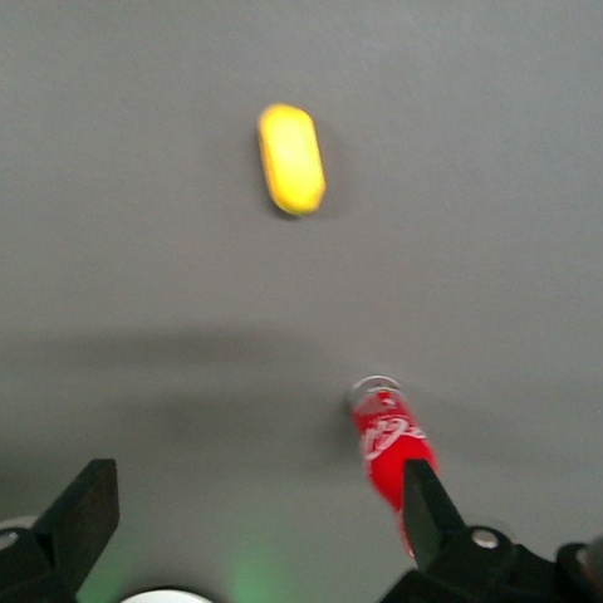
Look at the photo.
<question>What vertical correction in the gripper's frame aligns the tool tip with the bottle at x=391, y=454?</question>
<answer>7.5 cm down</answer>
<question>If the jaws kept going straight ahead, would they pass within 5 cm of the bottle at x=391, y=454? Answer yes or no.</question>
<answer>no</answer>
